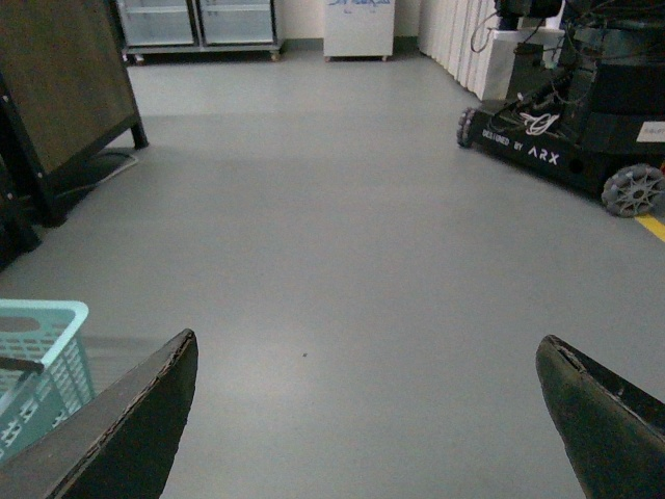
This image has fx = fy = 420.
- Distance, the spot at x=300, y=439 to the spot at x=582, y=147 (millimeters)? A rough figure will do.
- 1027 mm
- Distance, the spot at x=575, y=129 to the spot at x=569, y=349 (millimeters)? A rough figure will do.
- 1278 mm
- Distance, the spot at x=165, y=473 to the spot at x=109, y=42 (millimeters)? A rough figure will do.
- 1753 mm
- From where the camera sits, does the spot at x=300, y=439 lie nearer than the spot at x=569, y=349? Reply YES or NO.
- NO
